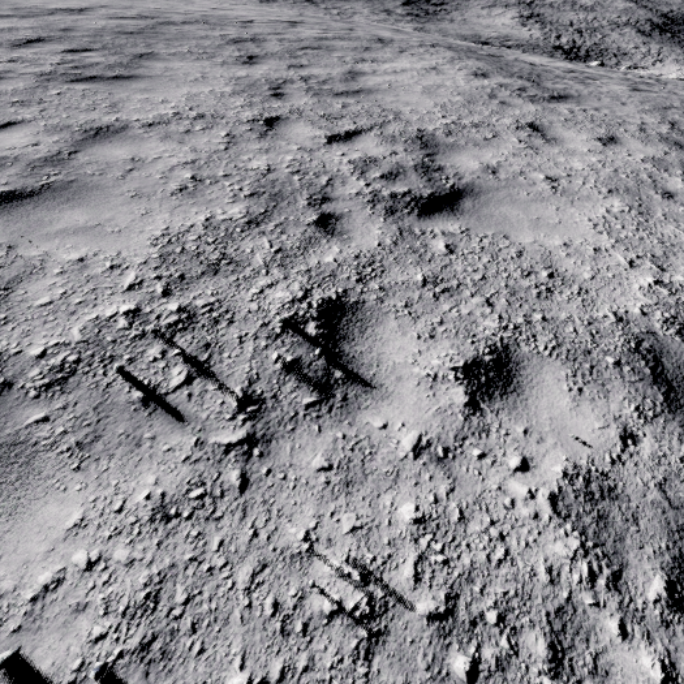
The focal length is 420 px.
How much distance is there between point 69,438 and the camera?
1.97 metres

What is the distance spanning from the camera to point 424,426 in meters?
2.30

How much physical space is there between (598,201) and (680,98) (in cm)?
824

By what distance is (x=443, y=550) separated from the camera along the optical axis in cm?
186

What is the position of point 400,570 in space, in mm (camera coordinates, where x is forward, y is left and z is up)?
(1779, -231, -924)

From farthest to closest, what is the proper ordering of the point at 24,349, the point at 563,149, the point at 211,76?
the point at 211,76, the point at 563,149, the point at 24,349

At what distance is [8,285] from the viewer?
8.66ft

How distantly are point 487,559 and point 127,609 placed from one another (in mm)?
1440

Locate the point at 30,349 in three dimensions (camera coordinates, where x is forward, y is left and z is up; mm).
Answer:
(2304, 1808, -41)

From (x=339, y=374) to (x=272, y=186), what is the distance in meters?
2.53

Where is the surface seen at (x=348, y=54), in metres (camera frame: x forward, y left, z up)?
(9.83, -0.14, 7.06)

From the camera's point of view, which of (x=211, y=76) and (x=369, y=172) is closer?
(x=369, y=172)

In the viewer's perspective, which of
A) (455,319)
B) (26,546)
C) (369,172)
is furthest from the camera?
(369,172)

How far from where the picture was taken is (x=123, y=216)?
3404 millimetres

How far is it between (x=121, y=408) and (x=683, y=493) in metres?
2.86

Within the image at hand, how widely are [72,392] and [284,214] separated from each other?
236 cm

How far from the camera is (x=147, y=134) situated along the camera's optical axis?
4.73 m

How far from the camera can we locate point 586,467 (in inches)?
88.8

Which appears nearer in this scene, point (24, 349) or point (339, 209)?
point (24, 349)

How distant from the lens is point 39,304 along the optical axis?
2.56 metres

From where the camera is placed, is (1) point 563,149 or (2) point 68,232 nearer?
(2) point 68,232

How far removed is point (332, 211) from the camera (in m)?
3.93

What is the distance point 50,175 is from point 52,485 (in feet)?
11.0
